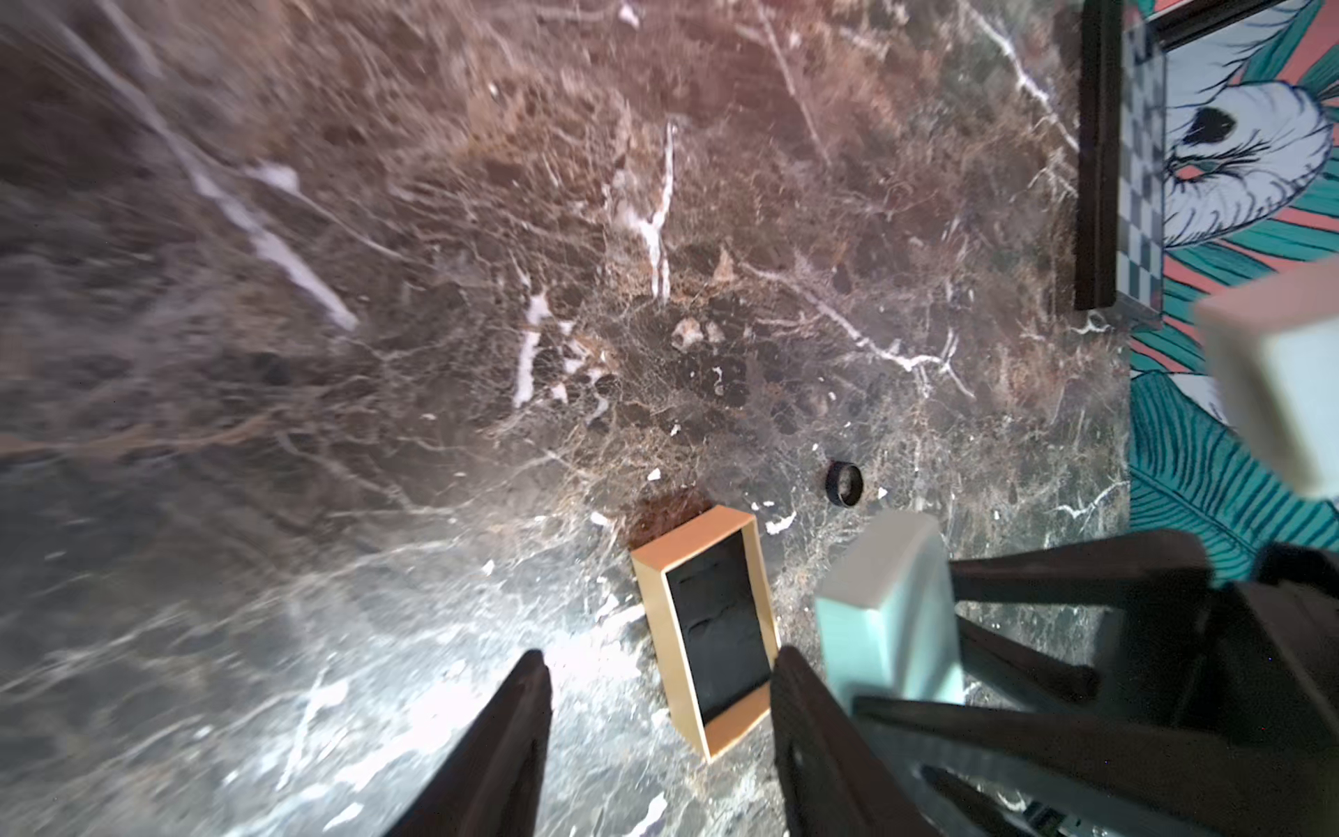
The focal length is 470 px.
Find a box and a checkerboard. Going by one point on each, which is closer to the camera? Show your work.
Box: at (699, 570), depth ≈ 19.2 cm
Checkerboard: at (1141, 56), depth ≈ 45.2 cm
Comparison: 19.2 < 45.2
Answer: box
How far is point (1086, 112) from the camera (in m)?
0.441
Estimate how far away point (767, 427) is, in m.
0.232
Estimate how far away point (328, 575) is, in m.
0.138
